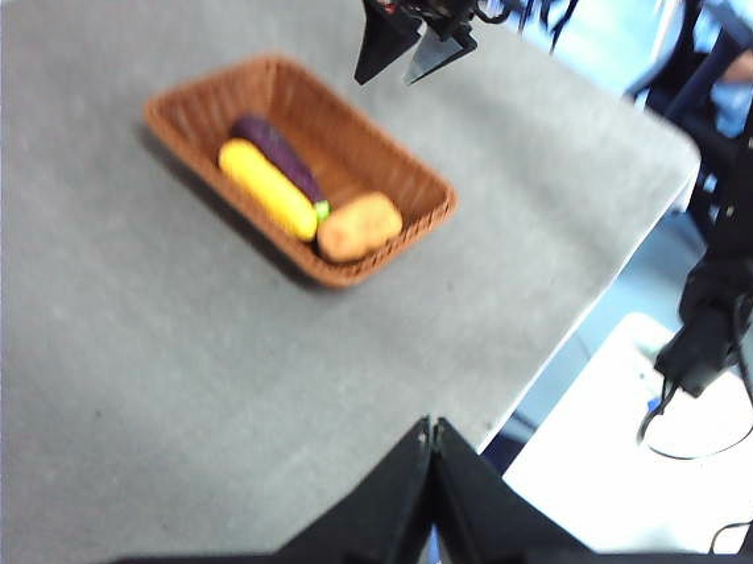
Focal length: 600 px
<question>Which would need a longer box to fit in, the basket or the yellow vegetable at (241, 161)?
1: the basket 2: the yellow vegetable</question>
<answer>1: the basket</answer>
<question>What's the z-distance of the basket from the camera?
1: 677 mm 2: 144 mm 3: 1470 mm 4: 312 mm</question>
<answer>1: 677 mm</answer>
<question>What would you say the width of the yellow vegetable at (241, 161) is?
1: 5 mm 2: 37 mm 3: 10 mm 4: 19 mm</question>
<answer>2: 37 mm</answer>
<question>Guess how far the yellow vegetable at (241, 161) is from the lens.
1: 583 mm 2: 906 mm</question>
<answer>1: 583 mm</answer>
